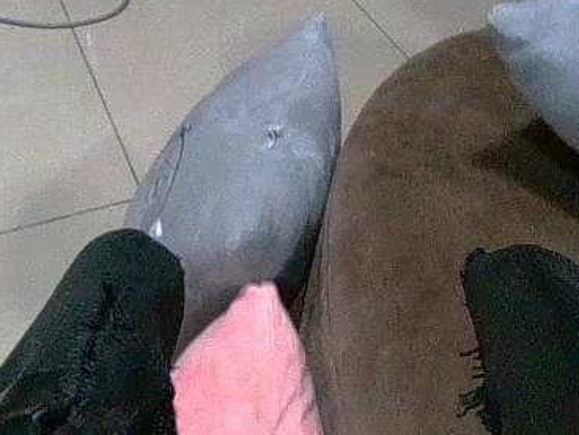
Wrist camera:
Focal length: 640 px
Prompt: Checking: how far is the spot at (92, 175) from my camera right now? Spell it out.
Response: Ninety-three centimetres.

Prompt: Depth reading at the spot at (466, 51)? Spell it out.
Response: Fifty-four centimetres.

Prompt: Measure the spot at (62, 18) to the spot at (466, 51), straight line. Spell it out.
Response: Eighty-seven centimetres.

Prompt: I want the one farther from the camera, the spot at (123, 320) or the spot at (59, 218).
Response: The spot at (59, 218).

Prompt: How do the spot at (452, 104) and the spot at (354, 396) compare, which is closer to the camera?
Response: The spot at (354, 396).

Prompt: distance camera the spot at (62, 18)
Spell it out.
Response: One hundred sixteen centimetres.

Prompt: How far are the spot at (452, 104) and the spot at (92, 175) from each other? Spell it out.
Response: Sixty-one centimetres.

